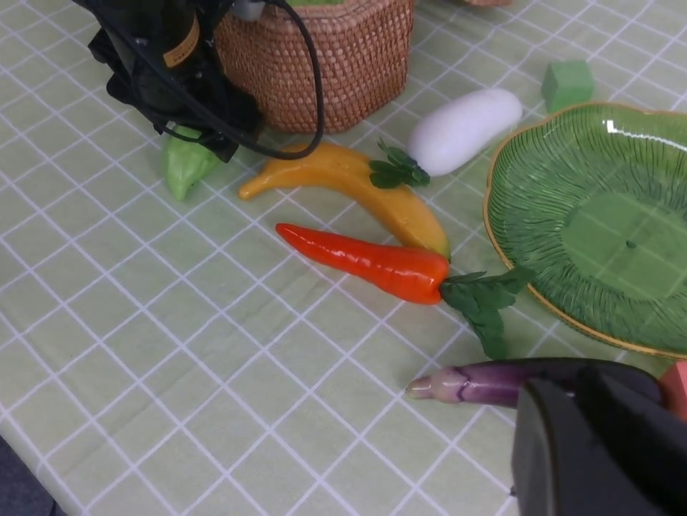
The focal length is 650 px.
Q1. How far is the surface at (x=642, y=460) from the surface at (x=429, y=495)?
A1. 36.2 centimetres

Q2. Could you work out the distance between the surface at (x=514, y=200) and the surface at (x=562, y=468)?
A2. 49.8 centimetres

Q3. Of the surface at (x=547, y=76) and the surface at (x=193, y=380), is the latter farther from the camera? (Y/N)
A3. N

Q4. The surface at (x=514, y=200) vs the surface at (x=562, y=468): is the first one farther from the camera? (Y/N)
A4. Y

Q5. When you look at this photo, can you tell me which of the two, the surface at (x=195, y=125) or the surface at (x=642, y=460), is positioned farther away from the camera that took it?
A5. the surface at (x=195, y=125)

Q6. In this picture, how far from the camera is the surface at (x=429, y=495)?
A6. 42.5 centimetres

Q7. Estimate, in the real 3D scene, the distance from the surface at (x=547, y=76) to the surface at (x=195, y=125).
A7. 35.1 centimetres

